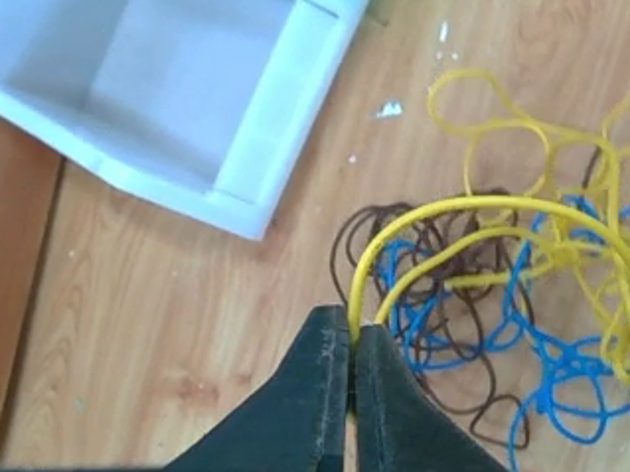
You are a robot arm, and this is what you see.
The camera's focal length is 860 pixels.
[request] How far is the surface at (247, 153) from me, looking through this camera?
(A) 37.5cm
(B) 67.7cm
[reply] (A)
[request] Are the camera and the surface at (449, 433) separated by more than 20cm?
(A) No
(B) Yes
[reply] (A)
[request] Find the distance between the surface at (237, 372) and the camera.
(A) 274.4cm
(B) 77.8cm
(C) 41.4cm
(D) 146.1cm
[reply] (C)
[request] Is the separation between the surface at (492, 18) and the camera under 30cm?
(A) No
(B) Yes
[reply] (A)
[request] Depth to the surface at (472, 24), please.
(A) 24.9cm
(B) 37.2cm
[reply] (B)
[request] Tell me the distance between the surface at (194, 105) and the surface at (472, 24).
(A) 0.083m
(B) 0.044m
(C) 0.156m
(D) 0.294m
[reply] (C)
